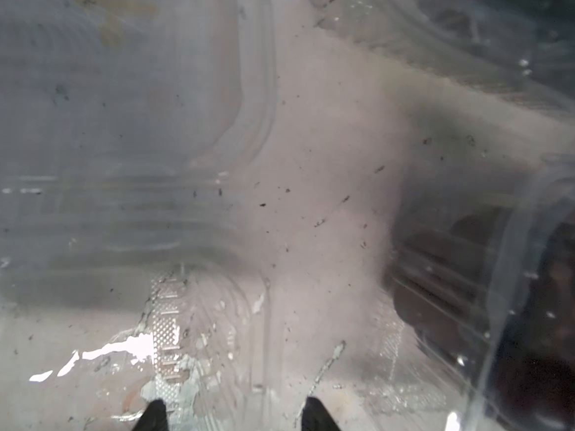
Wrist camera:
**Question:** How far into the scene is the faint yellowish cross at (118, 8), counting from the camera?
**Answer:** 9.4 cm.

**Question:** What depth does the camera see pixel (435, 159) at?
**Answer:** 14.8 cm.

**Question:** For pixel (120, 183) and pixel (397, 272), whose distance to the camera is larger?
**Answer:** Pixel (397, 272).

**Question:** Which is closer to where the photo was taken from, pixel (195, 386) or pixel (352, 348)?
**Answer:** Pixel (195, 386).

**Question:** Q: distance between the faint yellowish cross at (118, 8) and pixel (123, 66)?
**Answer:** 1.6 cm.

